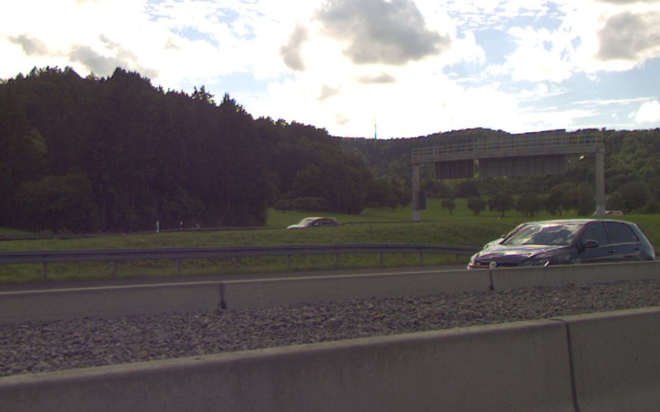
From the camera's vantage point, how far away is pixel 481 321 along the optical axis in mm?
5436

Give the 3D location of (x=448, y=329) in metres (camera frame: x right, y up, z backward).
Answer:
(0.78, -0.82, -5.08)

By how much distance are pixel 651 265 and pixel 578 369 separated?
6.50m

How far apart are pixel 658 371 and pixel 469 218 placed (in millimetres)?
33782

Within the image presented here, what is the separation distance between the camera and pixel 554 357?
450 centimetres

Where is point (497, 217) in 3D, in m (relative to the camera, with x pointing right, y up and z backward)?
(9.26, -0.62, -42.67)

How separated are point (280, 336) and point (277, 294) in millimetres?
1802

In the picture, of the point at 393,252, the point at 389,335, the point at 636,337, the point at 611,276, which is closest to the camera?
the point at 389,335

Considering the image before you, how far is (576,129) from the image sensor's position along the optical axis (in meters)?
69.3

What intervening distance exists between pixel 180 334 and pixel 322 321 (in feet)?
3.94

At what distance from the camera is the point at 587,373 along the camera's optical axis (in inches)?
183

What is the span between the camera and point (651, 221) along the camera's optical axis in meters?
50.6

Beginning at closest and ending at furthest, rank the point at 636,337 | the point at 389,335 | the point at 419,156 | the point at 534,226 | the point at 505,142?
the point at 389,335 → the point at 636,337 → the point at 534,226 → the point at 505,142 → the point at 419,156

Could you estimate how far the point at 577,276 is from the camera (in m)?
9.35

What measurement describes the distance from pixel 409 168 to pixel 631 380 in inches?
3015

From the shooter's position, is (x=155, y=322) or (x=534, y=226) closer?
(x=155, y=322)

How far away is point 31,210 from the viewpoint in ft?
237

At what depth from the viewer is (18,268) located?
16.9 meters

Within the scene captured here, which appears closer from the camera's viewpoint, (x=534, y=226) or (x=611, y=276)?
(x=611, y=276)

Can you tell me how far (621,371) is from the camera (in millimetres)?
4865

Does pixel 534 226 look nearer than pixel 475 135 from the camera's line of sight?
Yes

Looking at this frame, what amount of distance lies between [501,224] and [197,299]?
1416 inches

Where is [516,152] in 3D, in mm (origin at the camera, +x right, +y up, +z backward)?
(17878, 5112, -74223)
